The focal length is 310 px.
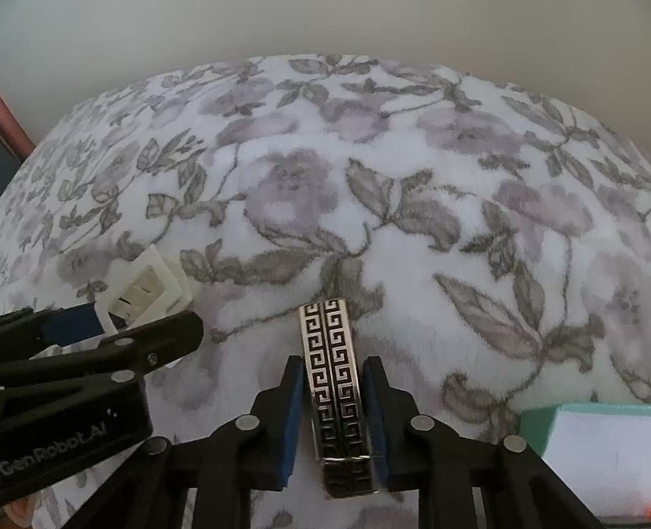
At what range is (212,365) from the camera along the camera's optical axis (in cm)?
13.6

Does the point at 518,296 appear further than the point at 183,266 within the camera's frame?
No

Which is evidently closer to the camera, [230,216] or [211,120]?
[230,216]

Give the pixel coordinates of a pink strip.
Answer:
(6, 117)

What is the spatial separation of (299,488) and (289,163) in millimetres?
180

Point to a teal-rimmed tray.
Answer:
[625,447]

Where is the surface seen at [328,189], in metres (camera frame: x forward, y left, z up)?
(0.171, -0.001, 0.043)

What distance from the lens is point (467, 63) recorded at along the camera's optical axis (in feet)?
0.79

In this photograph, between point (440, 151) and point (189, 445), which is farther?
point (440, 151)

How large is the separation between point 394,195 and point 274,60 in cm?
24.7

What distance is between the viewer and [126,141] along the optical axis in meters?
0.27

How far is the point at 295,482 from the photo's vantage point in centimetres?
10.5

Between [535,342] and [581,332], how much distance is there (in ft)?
0.10

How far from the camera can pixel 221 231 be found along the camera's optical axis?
17.0cm

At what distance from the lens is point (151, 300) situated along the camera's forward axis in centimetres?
13.1

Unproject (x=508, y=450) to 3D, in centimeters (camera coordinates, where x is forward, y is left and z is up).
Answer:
(5.9, -4.9, -4.8)

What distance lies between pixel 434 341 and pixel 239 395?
90 millimetres

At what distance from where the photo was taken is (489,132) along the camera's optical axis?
0.597ft

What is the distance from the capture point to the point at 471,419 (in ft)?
0.35
